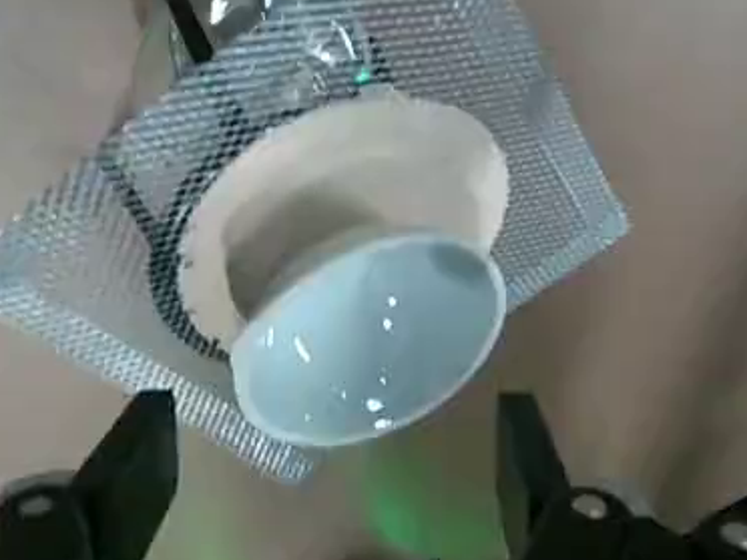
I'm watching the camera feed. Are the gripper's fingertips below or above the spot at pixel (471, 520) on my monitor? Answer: Above.
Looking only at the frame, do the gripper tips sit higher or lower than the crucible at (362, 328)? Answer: Lower.
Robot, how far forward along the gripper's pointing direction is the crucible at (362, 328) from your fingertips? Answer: Approximately 2.0 cm.
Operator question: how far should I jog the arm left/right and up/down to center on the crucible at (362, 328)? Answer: 0.4 cm right, then 1.2 cm up.
